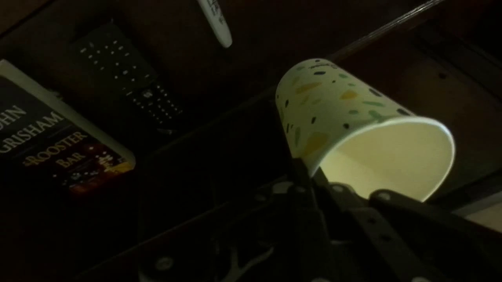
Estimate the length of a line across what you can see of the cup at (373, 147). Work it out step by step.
Actual size ≈ 12.7 cm
Opposite edges: (276, 94), (440, 184)
Size in the image = √((440 − 276)² + (184 − 94)²) = 187 px
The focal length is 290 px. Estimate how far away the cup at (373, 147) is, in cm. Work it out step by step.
Distance = focal length × actual size / size in the image = 290 × 12.7 / 187 = 19.7 cm
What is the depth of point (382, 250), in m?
0.083
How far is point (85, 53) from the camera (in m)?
0.291
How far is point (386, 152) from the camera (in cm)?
19.8
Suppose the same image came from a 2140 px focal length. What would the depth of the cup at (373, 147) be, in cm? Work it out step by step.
Distance = focal length × actual size / size in the image = 2140 × 12.7 / 187 = 145.3 cm
